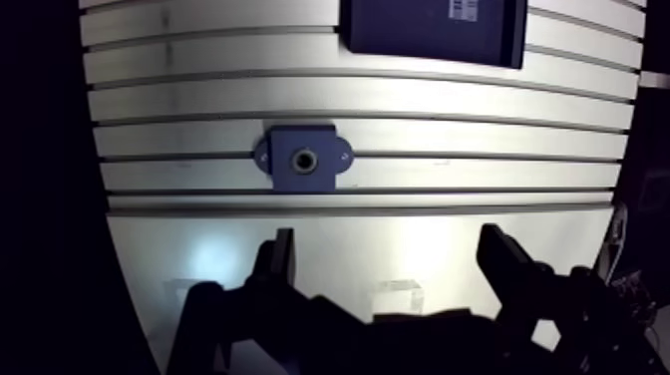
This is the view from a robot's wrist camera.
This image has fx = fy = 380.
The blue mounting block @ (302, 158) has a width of 8.0 centimeters.
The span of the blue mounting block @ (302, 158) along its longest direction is 11.9 centimeters.
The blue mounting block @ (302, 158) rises 2.2 centimeters from the table.
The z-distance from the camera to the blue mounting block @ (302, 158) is 45.0 centimeters.
